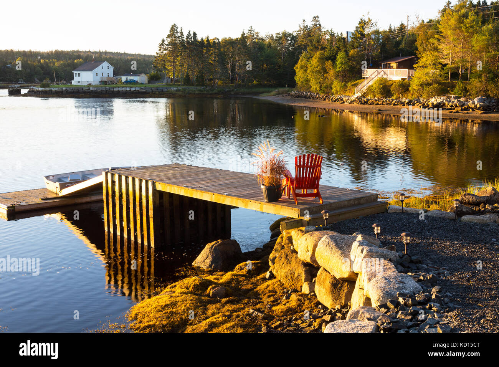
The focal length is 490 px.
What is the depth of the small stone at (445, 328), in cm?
748.2
